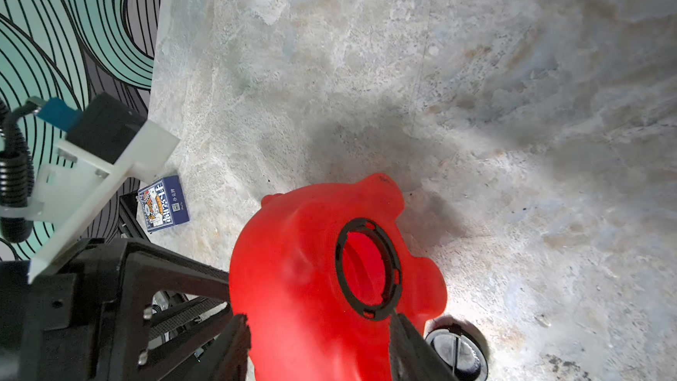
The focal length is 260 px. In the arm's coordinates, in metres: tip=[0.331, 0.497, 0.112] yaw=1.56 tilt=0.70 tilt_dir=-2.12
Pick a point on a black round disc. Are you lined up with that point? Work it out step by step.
Black round disc: at (456, 356)
Spot straight below the gripper: (314, 328)
Error right in the image ≈ 0.038 m
Error up in the image ≈ -0.062 m
Image right, in the arm's axes = (cos(yaw), sin(yaw)) = (cos(1.56), sin(1.56)) = (0.011, 1.000)
Image up, in the arm's axes = (-sin(yaw), cos(yaw)) = (-1.000, 0.011)
Move = error right × image right + error up × image up = 0.038 × (0.011, 1.000) + (-0.062) × (-1.000, 0.011) = (0.062, 0.037) m
Goal = tip + move = (0.331, 0.497) + (0.062, 0.037) = (0.393, 0.534) m
Length of the move = √(0.062² + 0.037²) = 0.072 m
Lined up (within 0.02 m)? 0.072 ≥ 0.02, so no
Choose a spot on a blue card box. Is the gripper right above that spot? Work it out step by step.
Blue card box: at (162, 203)
Spot straight below the gripper: (314, 328)
Error right in the image ≈ -0.309 m
Error up in the image ≈ -0.014 m (measured in the arm's xy plane; from this camera angle, the point appears above the landing spot)
Image right, in the arm's axes = (cos(yaw), sin(yaw)) = (cos(1.56), sin(1.56)) = (0.011, 1.000)
Image up, in the arm's axes = (-sin(yaw), cos(yaw)) = (-1.000, 0.011)
Move = error right × image right + error up × image up = -0.309 × (0.011, 1.000) + (-0.014) × (-1.000, 0.011) = (0.011, -0.309) m
Goal = tip + move = (0.331, 0.497) + (0.011, -0.309) = (0.342, 0.188) m
Length of the move = √(0.011² + (-0.309)²) = 0.309 m
Lined up (within 0.02 m)? 0.309 ≥ 0.02, so no
